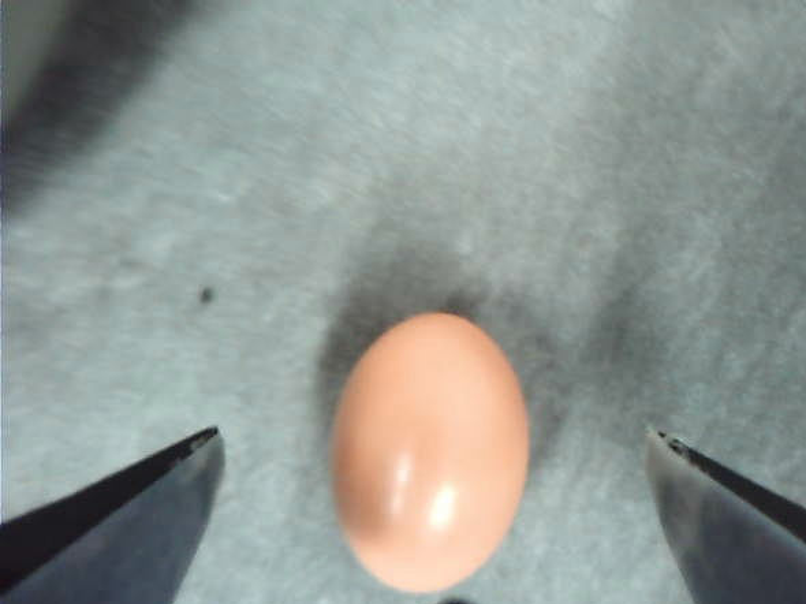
Query: What is the separation between the fingertips and the egg? [cm]
Result: approximately 1.5 centimetres
